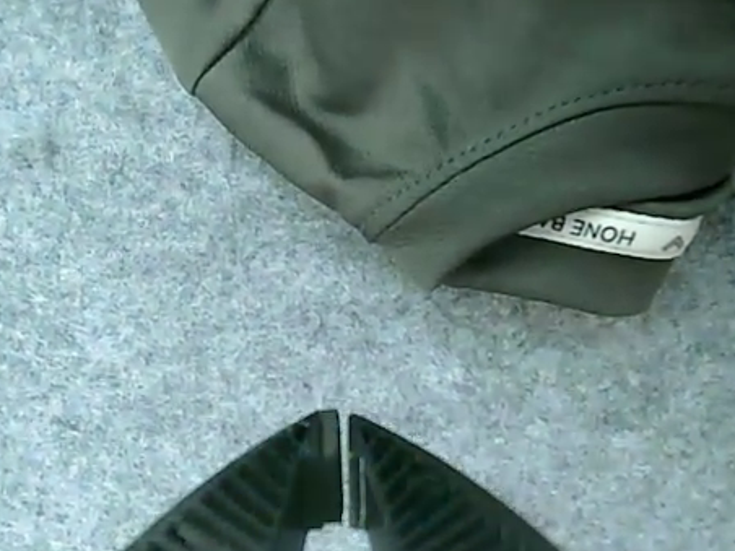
Operator: Okay, the spot at pixel (542, 38) versus the spot at pixel (85, 506): which one's closer to the camera?
Robot: spot at pixel (542, 38)
Operator: Tell me how far it is between the spot at pixel (85, 506) and the spot at pixel (657, 548). (Unit: mm) Just the number.
Robot: 168
Operator: The spot at pixel (657, 548) closer than the spot at pixel (366, 491)? (yes/no)
Robot: No.
Operator: How far do you reckon the spot at pixel (197, 277) is from the spot at pixel (485, 329) (mm)? Just the number.
Robot: 80
Operator: Depth reading at the spot at pixel (197, 277) (mm)? Just the number.
Robot: 203
Operator: From this vantage point, how far off is the spot at pixel (78, 142) (mm)? Just the number.
Robot: 201
Operator: Say the depth of the spot at pixel (485, 329). (Unit: mm) Just the number.
Robot: 193
Operator: I'm wondering how far the spot at pixel (366, 491) is from the spot at pixel (542, 38). (Unit: mm) Just the number.
Robot: 97
